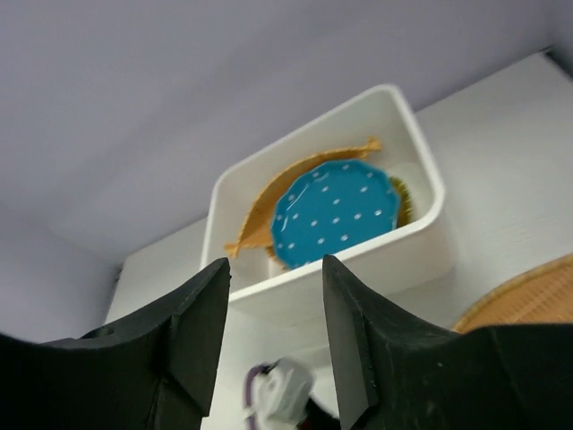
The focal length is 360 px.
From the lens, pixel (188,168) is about 81 centimetres away.
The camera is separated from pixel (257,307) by 49 centimetres.
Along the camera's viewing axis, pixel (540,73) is 57 centimetres out.
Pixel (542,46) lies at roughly 60 centimetres from the camera.
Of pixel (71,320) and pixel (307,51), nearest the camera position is pixel (307,51).
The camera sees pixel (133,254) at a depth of 104 centimetres.
